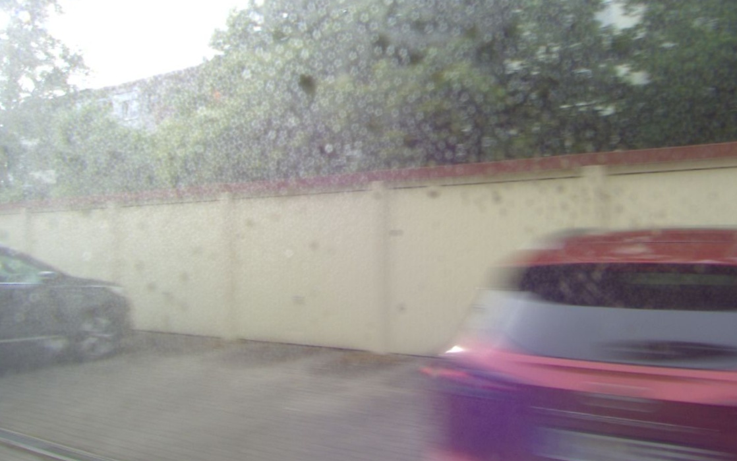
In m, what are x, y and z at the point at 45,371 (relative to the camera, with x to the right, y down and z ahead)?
(-4.04, 1.69, 8.12)

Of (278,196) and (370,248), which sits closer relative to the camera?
(370,248)

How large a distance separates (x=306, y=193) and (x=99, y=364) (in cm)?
358

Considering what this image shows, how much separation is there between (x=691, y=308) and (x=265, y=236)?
817 centimetres

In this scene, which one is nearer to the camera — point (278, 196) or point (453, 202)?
point (453, 202)

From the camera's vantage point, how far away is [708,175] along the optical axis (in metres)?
6.65

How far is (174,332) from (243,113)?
5.80 meters

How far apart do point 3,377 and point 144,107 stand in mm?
38565

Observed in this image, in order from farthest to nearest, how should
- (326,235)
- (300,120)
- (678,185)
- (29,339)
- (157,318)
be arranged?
1. (300,120)
2. (157,318)
3. (326,235)
4. (29,339)
5. (678,185)

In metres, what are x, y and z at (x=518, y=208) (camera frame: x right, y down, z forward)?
(1.80, -0.25, 7.75)

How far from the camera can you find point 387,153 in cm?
1194

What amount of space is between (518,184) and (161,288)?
661 cm

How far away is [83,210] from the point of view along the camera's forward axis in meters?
12.6

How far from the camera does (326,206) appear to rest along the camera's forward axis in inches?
368

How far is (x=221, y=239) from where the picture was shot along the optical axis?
34.4 ft

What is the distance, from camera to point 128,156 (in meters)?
20.3

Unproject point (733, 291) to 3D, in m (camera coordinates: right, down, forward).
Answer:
(1.29, 0.21, 2.26)

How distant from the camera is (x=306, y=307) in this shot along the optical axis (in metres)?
9.50

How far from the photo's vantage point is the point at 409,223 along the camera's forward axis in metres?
8.58

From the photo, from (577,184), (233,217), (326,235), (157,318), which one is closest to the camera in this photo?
(577,184)

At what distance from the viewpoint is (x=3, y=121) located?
38.6 meters

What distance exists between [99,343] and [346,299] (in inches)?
135

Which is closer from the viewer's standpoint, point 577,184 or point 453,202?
point 577,184
